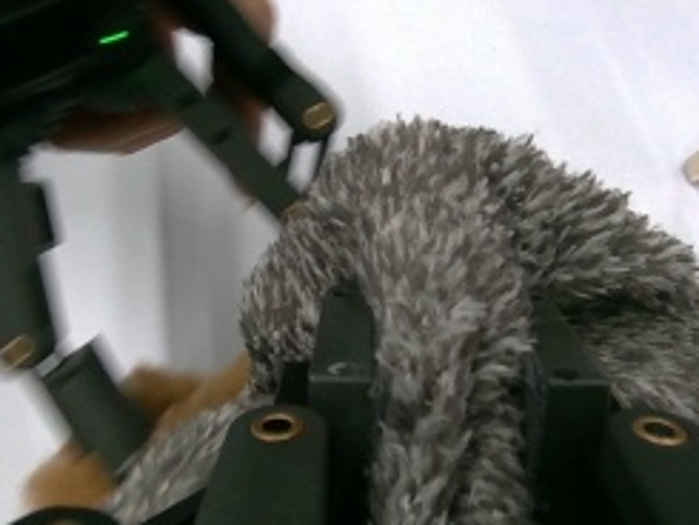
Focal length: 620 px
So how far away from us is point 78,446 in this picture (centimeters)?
14
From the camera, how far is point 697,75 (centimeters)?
30
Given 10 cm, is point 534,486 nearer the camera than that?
Yep
